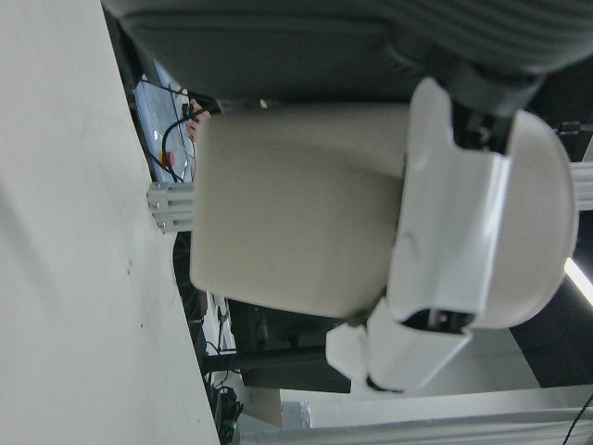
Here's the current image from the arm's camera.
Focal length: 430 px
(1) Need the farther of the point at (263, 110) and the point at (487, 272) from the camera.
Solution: the point at (263, 110)
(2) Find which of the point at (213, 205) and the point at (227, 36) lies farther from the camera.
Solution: the point at (213, 205)
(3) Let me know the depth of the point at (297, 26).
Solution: roughly 73 millimeters
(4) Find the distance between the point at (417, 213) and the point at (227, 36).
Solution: roughly 47 millimeters
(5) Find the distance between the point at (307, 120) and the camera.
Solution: roughly 99 millimeters
